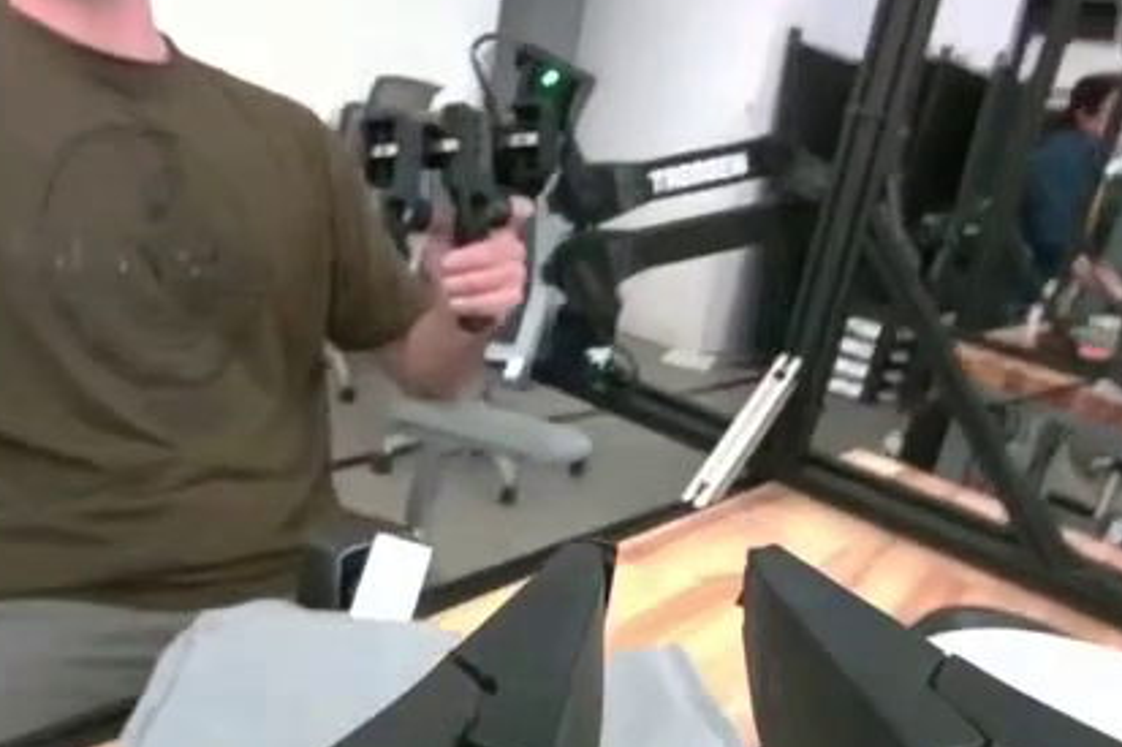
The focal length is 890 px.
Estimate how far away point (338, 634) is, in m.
0.391
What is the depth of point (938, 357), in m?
0.687
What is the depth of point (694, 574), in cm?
57.8
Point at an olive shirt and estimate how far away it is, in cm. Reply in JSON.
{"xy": [74, 218], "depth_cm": 58.5}
